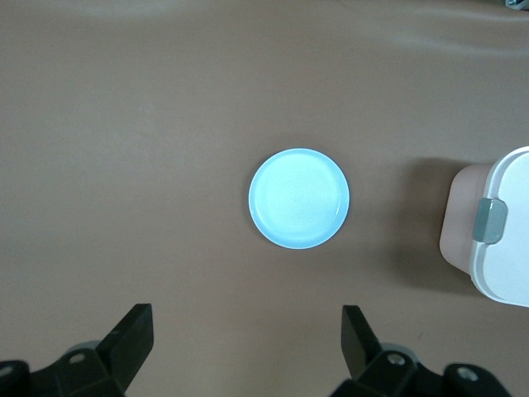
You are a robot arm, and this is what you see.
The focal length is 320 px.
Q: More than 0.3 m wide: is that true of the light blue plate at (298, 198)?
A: Nope.
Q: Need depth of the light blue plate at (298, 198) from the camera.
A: 0.605 m.
